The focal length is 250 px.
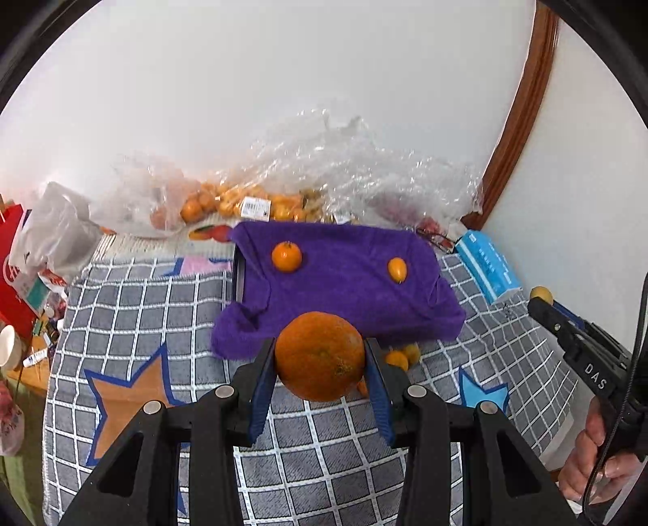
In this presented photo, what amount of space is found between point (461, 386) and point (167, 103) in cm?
67.5

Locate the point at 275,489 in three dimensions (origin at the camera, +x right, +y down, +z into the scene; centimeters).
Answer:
(-4.3, 19.8, 17.1)

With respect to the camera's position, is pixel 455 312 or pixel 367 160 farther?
pixel 367 160

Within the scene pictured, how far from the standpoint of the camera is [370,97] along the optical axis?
38.9 cm

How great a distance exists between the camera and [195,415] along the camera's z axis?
6.1 cm

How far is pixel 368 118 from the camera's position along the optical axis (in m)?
0.426

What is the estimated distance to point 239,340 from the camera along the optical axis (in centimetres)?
24.8

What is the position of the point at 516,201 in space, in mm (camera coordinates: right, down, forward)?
(557, -225, 515)

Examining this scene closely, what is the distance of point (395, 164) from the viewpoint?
366 millimetres

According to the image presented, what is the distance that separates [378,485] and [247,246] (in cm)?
35.0

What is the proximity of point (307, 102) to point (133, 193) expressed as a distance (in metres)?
0.340

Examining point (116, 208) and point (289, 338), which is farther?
point (116, 208)

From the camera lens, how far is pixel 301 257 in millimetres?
359

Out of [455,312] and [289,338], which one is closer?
[289,338]

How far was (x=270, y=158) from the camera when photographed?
389 mm

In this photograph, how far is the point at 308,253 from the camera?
15.78 inches

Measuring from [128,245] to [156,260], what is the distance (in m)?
0.083
